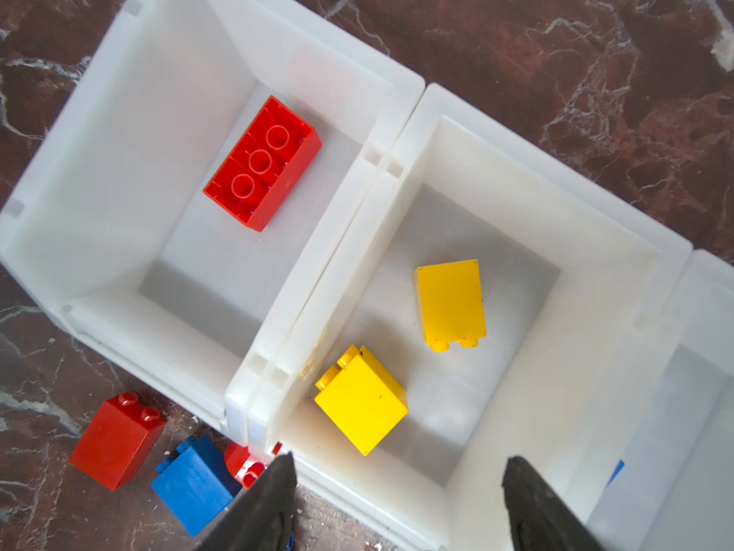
Distance (the long red brick at 263,161, the surface at 63,217) (inches):
3.6
the long red brick at 263,161 depth (from camera) (inches):
7.8
dist the surface at 525,384 to the surface at 710,438 (inches):
4.9
nearer to lens (the surface at 328,83 / the surface at 181,199):
surface at 328,83
direct distance the surface at 328,83–the surface at 721,12 (inches):
10.2
measured depth of the surface at 721,12 (inches):
7.7
